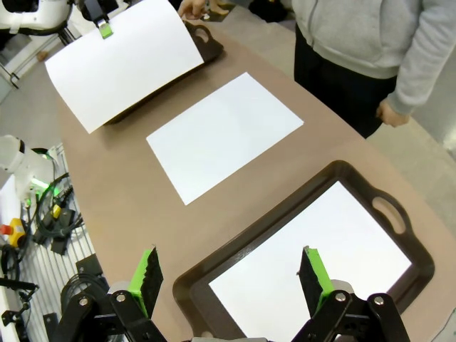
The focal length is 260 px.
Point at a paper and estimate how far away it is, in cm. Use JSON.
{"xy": [235, 124], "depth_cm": 55.2}
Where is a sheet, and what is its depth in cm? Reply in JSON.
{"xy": [260, 290], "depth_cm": 39.8}
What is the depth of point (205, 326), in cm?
38.4
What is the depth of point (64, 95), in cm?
44.4
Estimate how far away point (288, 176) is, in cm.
47.9
